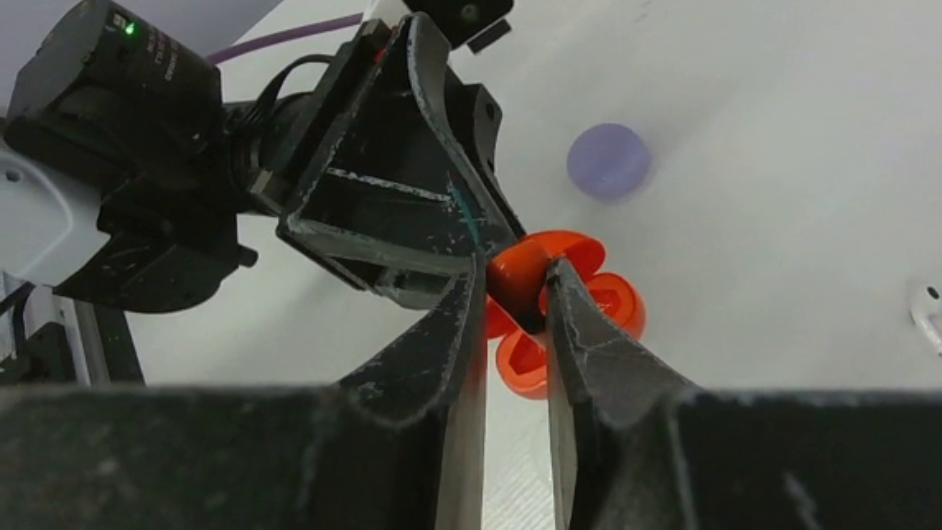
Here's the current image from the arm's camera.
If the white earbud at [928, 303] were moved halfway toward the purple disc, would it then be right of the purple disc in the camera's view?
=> Yes.
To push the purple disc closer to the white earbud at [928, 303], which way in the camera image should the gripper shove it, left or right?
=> Right.
